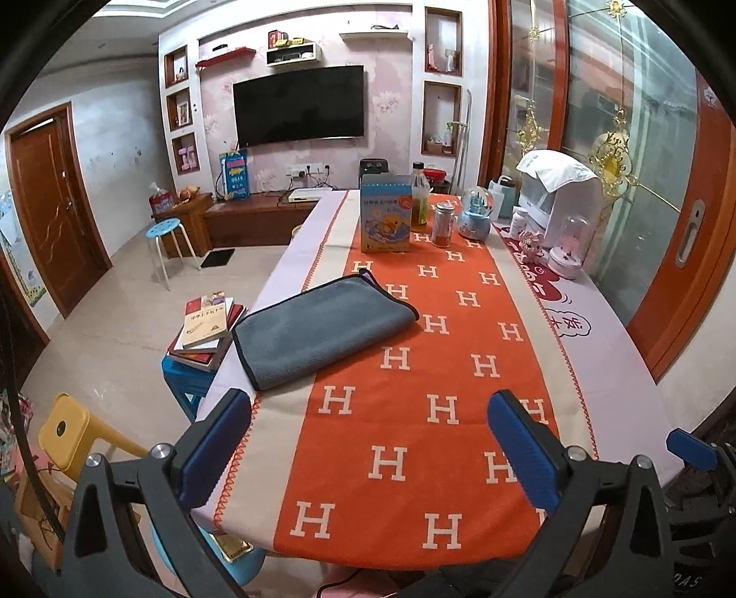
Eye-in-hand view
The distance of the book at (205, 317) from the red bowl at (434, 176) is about 173.8 cm.
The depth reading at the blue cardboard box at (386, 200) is 60.3 cm.
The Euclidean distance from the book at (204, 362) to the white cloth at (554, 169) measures 112.7 cm.
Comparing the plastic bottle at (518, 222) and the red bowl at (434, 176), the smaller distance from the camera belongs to the plastic bottle.
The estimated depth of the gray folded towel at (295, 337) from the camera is 45.5 cm.
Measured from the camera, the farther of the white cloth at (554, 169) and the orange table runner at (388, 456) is the white cloth.
